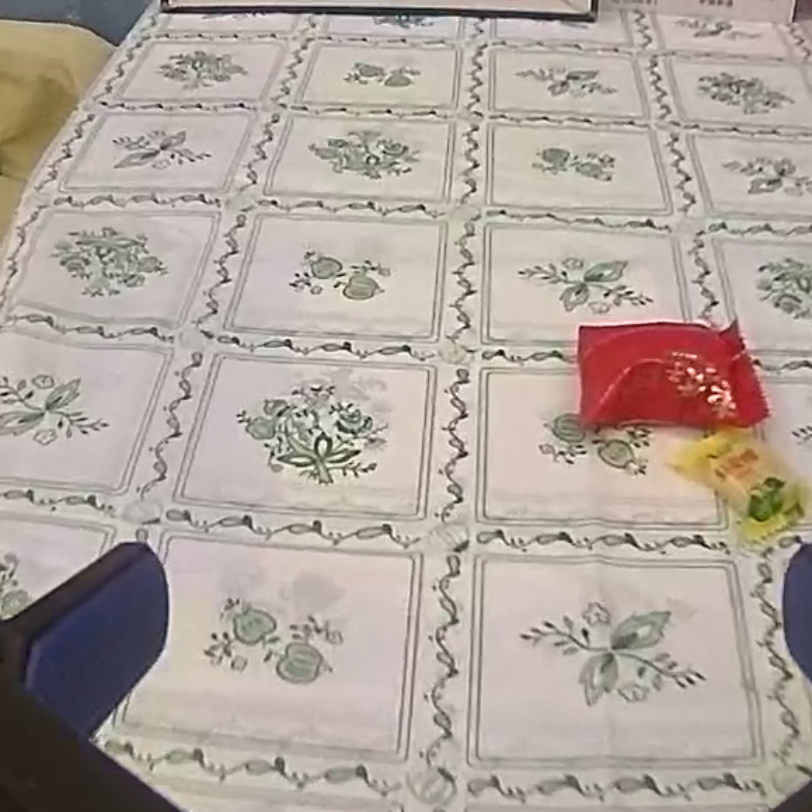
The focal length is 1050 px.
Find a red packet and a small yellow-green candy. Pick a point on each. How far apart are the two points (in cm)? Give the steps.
Red packet: pixel (668, 373), depth ≈ 35.8 cm
Small yellow-green candy: pixel (743, 485), depth ≈ 33.8 cm
Difference in the image plane ≈ 4.3 cm
Depth difference = 35.8 − 33.8 = 2.0 cm
Straight-line distance = √(difference in the image plane² + depth difference²) = √(4.3² + 2.0²) = 4.7 cm
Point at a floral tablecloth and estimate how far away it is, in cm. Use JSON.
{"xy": [352, 146], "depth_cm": 50.4}
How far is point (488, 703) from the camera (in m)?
0.287
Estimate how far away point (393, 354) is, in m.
0.399
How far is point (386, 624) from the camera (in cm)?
30.7
